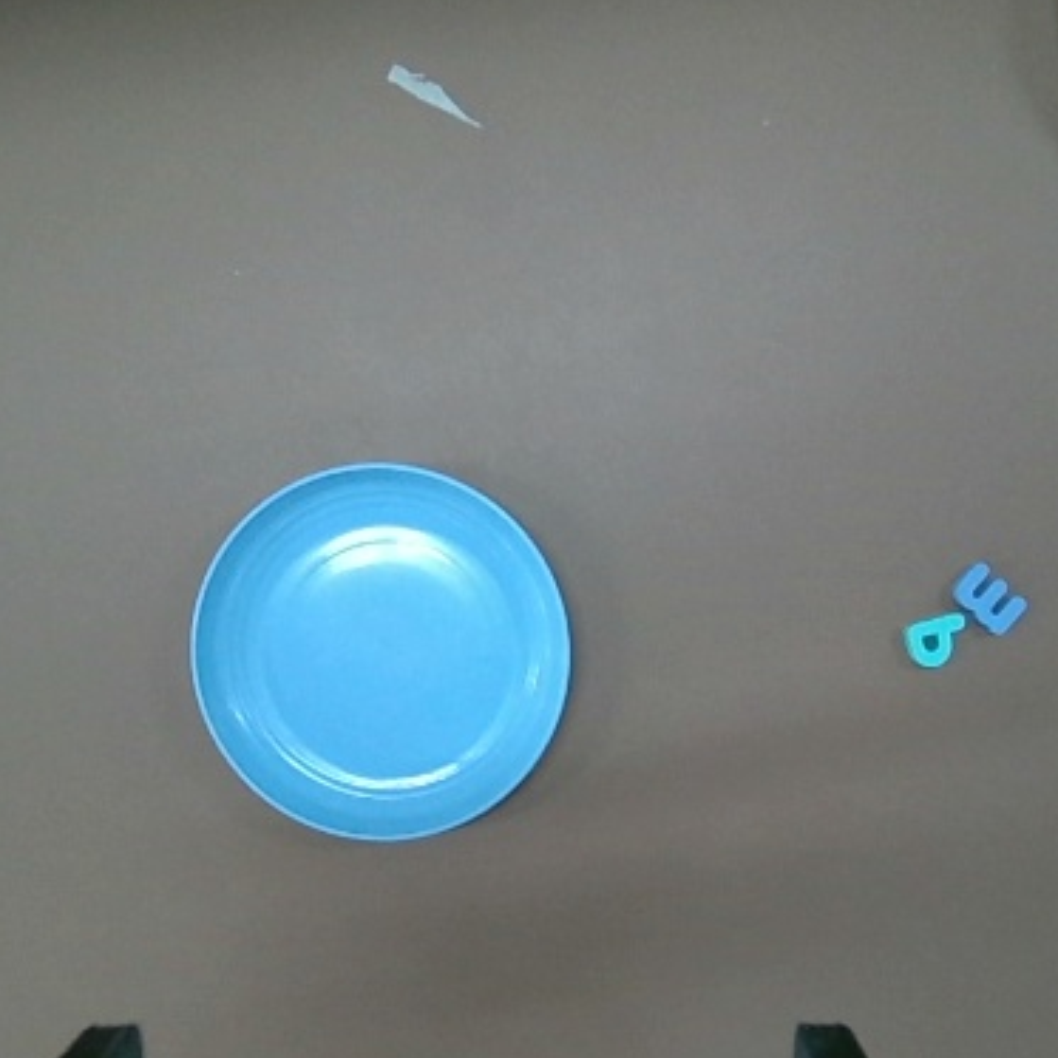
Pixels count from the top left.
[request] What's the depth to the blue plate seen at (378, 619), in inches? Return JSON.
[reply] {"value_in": 23.2}
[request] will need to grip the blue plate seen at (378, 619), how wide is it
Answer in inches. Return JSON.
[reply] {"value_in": 7.7}
